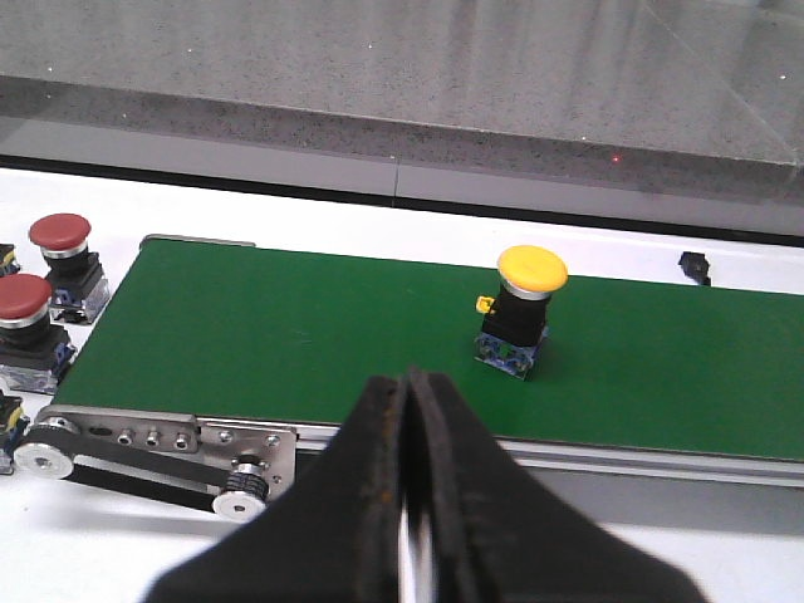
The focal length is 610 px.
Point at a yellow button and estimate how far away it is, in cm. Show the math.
Position in the image: (532, 269)
Endpoints: (498, 262), (567, 275)
Size in the image = √((567 - 498)² + (275 - 262)²) = 70 px
Physical size ≈ 3.7 cm
Depth = focal length · physical size / size in the image = 610 · 3.7 / 70 = 32.2 cm
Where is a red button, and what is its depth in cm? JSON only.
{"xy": [59, 231], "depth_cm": 42.3}
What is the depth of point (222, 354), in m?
0.358
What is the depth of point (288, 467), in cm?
34.2
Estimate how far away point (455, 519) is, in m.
0.069
